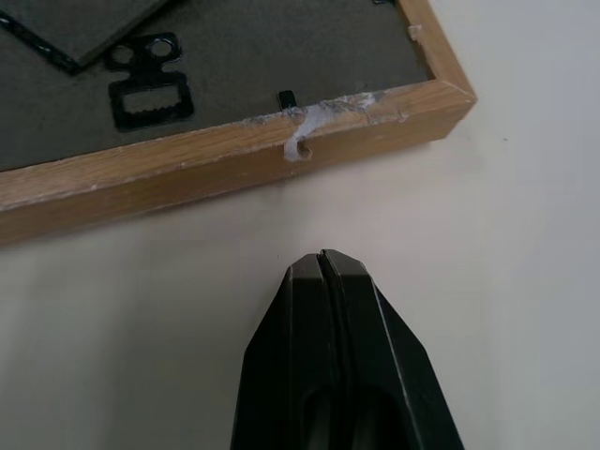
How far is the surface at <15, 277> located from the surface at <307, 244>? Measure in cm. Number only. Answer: 8.2
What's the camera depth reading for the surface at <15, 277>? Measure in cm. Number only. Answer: 9.9
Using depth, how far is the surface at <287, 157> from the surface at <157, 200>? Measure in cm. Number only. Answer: 3.7
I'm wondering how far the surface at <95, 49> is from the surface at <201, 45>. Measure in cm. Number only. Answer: 2.9
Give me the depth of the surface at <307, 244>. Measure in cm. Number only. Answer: 11.2
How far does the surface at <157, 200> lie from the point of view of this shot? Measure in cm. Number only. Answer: 10.0
